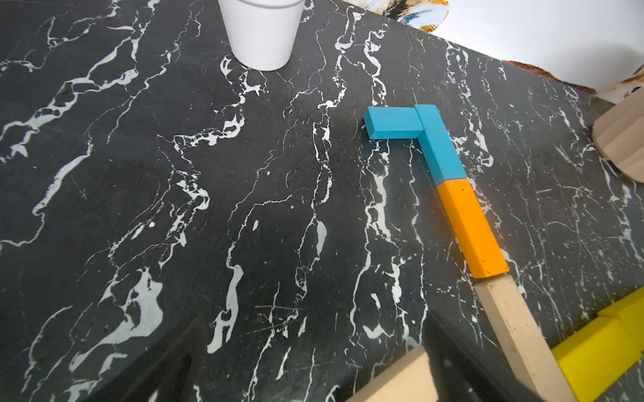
Camera view: the orange block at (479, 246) left or right of the gripper?
Right, no doubt.
how far do the fingers have to go forward to get to the orange block
Round it.
10 centimeters more.
